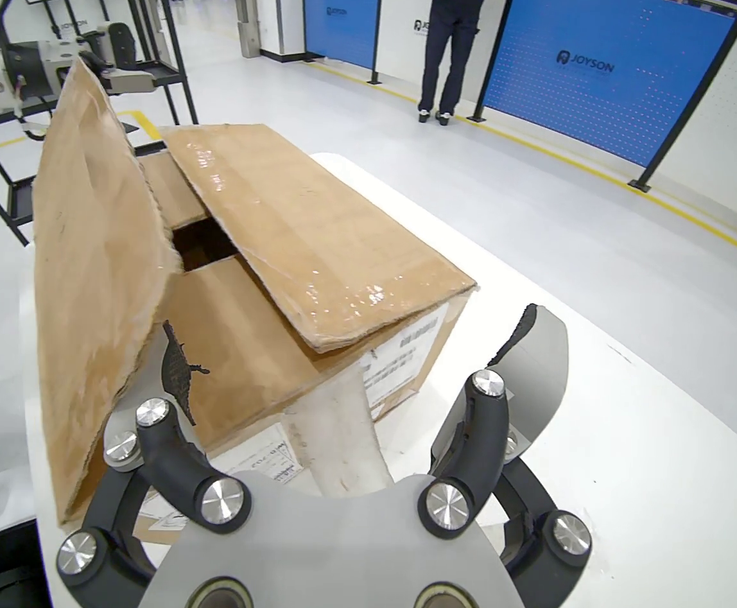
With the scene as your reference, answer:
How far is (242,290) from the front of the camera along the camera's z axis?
7.09 inches

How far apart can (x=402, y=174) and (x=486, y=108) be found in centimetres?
138.0

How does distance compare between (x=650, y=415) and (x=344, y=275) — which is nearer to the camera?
(x=344, y=275)

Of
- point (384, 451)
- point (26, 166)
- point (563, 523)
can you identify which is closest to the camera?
point (563, 523)

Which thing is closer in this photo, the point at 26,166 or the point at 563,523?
the point at 563,523

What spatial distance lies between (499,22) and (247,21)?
323.3 cm

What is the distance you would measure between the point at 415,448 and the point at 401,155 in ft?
7.06

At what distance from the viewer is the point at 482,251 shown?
0.48 m

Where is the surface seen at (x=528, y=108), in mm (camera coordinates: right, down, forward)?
(1238, -1526, 2394)

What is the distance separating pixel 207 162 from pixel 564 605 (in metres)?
0.46

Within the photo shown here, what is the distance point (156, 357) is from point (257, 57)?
507.2 centimetres

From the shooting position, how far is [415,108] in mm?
2747

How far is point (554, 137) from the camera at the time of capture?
2.37 meters

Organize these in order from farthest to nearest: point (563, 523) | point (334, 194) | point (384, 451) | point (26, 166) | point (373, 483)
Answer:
point (26, 166), point (384, 451), point (334, 194), point (373, 483), point (563, 523)

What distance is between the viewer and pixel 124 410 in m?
0.08

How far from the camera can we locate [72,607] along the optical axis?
7.16 inches

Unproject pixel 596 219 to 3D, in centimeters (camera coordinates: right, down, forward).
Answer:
(128.0, -47.5, 177.4)

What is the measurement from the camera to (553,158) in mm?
2242

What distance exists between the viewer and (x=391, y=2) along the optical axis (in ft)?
8.91

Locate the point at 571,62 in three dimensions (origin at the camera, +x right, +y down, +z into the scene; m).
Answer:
(1.394, -1.650, 2.041)

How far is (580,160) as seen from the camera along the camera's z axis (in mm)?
2266

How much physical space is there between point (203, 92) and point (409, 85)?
2.08 meters

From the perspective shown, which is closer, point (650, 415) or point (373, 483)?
point (373, 483)
